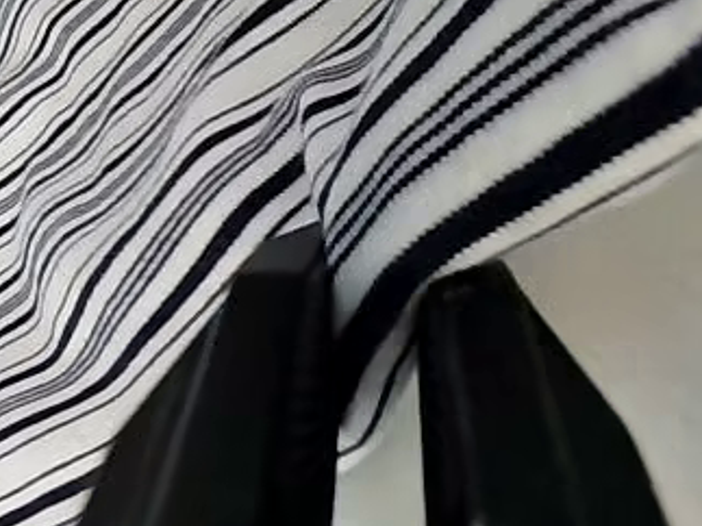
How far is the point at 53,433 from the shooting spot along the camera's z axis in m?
0.19

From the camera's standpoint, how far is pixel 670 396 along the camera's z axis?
0.10 meters

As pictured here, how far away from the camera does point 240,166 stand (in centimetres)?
15.5

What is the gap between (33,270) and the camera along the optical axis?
0.21 meters

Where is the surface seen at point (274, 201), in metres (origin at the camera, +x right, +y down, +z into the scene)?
(-0.016, -0.014, 0.144)

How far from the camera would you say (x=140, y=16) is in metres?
0.23

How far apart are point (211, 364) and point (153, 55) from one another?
166 millimetres

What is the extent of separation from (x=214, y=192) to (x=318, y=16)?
0.05 m

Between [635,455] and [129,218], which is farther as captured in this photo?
[129,218]

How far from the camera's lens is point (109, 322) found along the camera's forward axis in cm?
18.3

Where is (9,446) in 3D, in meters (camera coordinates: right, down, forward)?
(-0.098, 0.053, 0.205)

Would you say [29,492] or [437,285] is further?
[29,492]

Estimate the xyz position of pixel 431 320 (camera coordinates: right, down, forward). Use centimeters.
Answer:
(0.8, 0.6, 6.5)

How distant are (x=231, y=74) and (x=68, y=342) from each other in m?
0.09

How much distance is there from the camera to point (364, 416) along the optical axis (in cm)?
8.2

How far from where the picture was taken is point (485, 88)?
69 millimetres

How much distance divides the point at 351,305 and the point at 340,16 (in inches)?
3.64

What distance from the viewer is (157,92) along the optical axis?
0.628ft

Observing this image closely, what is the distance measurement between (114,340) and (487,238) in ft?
0.45
